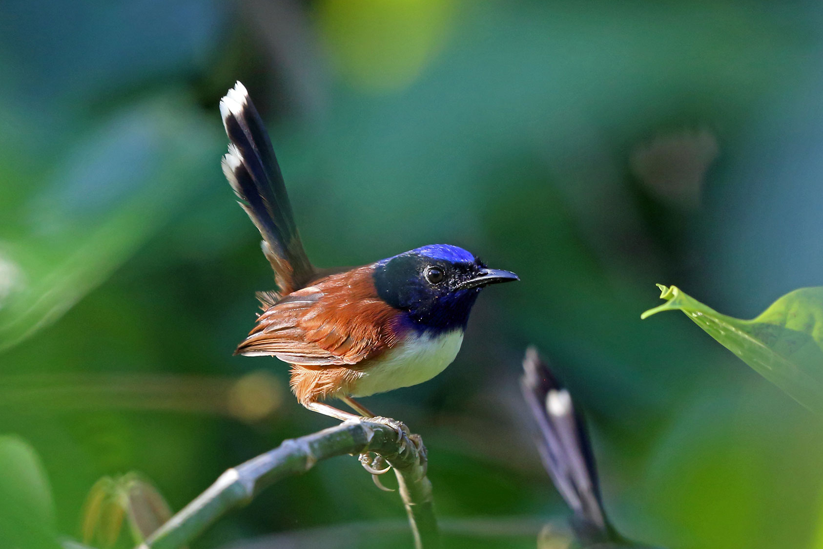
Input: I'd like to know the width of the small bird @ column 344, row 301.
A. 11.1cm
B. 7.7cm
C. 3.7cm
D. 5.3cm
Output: D
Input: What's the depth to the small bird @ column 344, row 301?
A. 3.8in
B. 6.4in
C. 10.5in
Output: C
